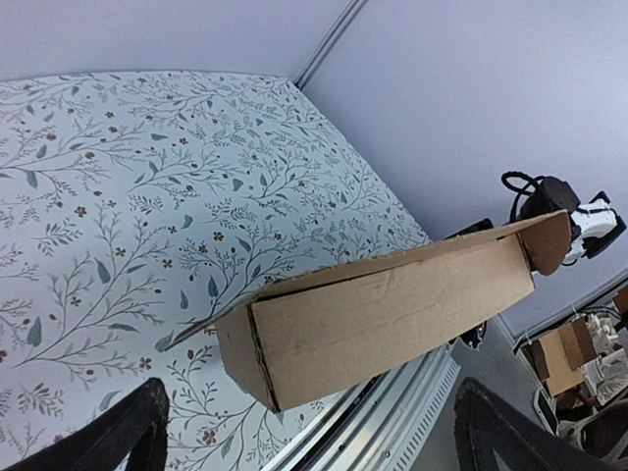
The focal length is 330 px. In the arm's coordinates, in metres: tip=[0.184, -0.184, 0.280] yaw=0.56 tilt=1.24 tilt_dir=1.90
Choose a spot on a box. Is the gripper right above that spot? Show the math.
Box: at (317, 333)
Where the gripper would land: (156, 440)
Gap right in the picture ~ 0.038 m
Gap up in the picture ~ 0.054 m
Picture right, in the arm's axes = (cos(yaw), sin(yaw)) = (cos(0.56), sin(0.56)) = (0.847, 0.531)
Picture up, in the arm's axes = (-sin(yaw), cos(yaw)) = (-0.531, 0.847)
Move = gap right * picture right + gap up * picture up = 0.038 * (0.847, 0.531) + 0.054 * (-0.531, 0.847) = (0.004, 0.066) m
Goal = tip + move = (0.184, -0.184) + (0.004, 0.066) = (0.188, -0.118) m
Length of the move = sqrt(0.004**2 + 0.066**2) = 0.066 m
Lined up (within 0.02 m)? 0.066 >= 0.02, so no
